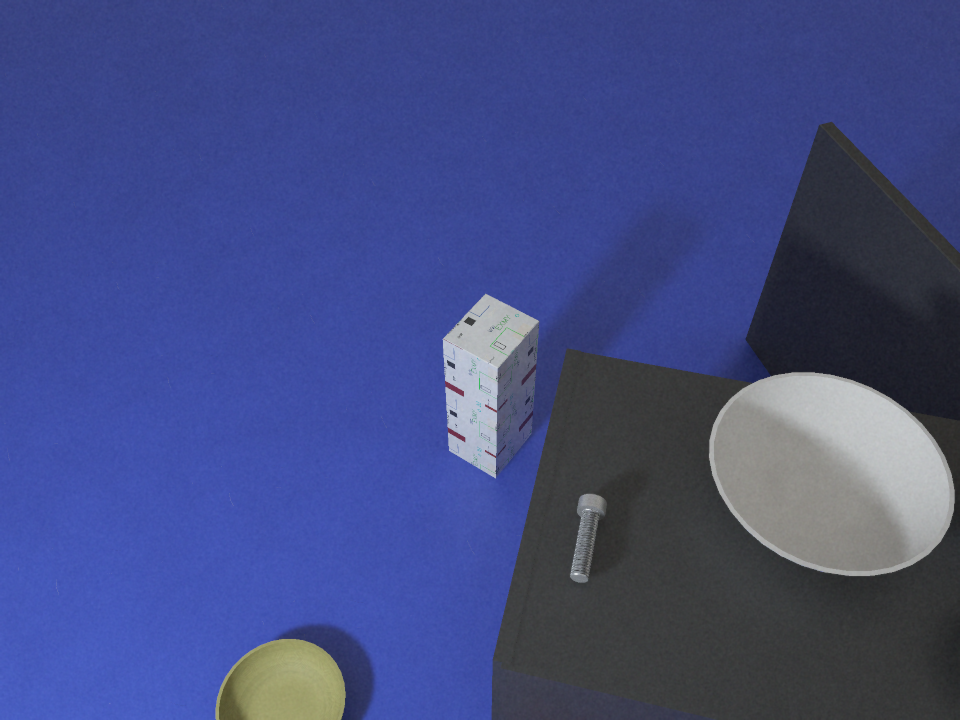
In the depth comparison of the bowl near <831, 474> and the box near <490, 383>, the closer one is the bowl.
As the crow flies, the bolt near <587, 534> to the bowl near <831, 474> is 17.9 cm.
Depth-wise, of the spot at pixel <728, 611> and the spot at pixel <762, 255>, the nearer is the spot at pixel <728, 611>.
